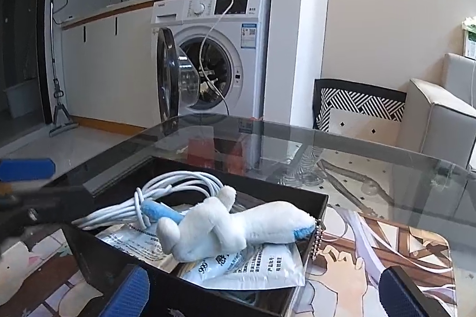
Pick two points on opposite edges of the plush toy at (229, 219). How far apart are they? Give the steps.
Actual size ≈ 8.3 cm
Endpoints: (156, 232), (298, 208)
Apparent size = √((298 − 156)² + (232 − 208)²) = 144 px
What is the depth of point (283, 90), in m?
1.14
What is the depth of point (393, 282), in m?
0.09
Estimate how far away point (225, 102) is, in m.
1.22
